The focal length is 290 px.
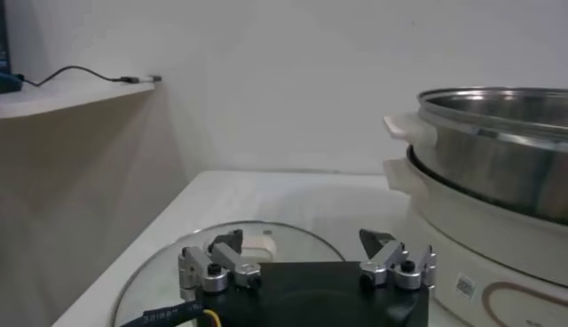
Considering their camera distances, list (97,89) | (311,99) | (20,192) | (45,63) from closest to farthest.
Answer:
(97,89) < (311,99) < (45,63) < (20,192)

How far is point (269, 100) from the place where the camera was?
66.0 centimetres

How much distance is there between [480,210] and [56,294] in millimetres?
1291

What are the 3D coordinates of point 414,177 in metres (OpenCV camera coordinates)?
(0.145, 0.012, 0.330)

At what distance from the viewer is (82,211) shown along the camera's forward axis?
84.4cm

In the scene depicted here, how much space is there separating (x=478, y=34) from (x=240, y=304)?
2.148 ft

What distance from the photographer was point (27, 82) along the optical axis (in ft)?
1.93

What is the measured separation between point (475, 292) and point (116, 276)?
0.43 meters

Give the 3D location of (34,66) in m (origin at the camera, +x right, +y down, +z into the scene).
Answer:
(-0.613, -0.242, 0.700)

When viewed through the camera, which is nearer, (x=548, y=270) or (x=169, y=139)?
(x=548, y=270)

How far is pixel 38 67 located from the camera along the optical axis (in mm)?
700

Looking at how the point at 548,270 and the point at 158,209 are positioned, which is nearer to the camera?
the point at 548,270

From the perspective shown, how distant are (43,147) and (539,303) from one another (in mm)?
1031

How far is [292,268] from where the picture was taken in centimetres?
17.5

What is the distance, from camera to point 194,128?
2.322 ft

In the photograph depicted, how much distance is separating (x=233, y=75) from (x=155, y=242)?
1.262ft

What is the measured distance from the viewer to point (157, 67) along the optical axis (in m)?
0.66

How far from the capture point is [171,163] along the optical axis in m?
0.75

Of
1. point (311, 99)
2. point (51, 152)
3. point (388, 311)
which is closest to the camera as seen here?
point (388, 311)

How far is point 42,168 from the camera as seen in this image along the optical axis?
2.634ft

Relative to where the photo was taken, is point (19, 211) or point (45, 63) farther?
point (19, 211)

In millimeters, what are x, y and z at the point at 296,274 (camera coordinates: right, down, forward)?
(6, 63, 170)

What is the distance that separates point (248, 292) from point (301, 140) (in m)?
0.55
